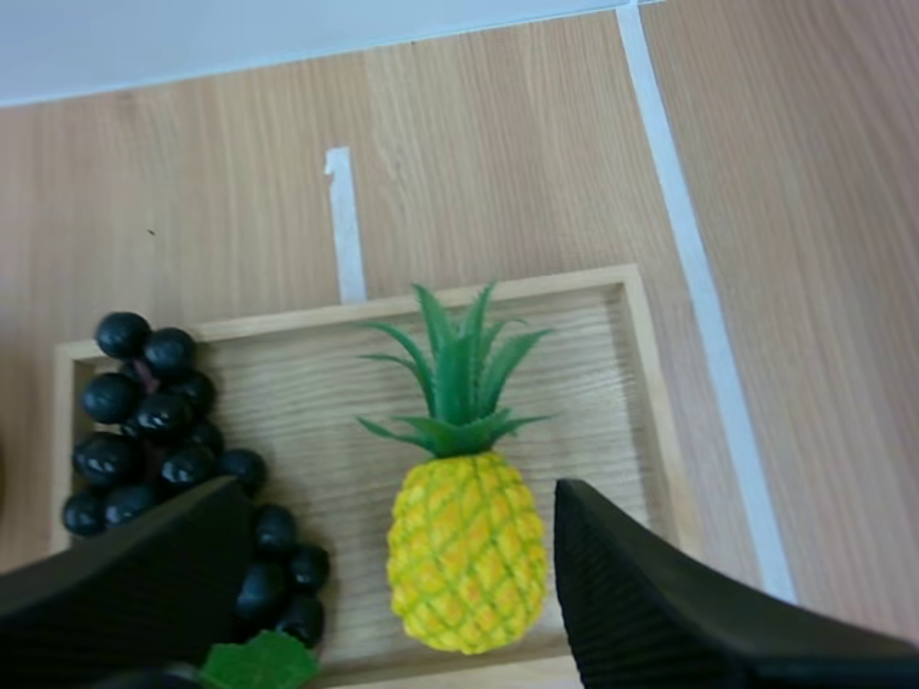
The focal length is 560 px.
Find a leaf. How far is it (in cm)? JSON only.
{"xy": [503, 365], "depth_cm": 20.4}
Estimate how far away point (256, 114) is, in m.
0.296
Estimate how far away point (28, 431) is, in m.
0.265
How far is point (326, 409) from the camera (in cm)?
25.1
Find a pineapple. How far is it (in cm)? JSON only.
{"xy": [467, 551], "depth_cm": 17.8}
